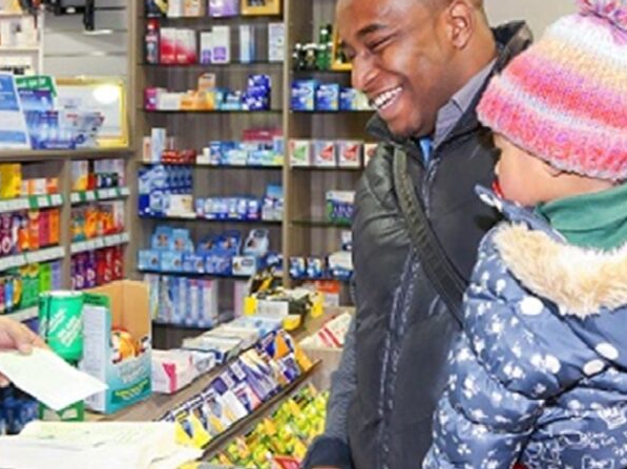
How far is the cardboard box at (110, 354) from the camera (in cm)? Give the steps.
Opposite edges: (114, 280), (114, 413)
Physical size ≈ 37.3 cm
Apparent size = 413 - 280 = 133 px
Focal length ≈ 1040 px
Distance = focal length * physical size / apparent size = 1040 * 37.3 / 133 = 291.7 cm
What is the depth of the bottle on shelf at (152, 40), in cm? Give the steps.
Opposite edges: (152, 17), (151, 64)
Physical size ≈ 34.8 cm
Apparent size = sqrt((152 - 151)^2 + (64 - 17)^2) = 47 px
Distance = focal length * physical size / apparent size = 1040 * 34.8 / 47 = 770.0 cm
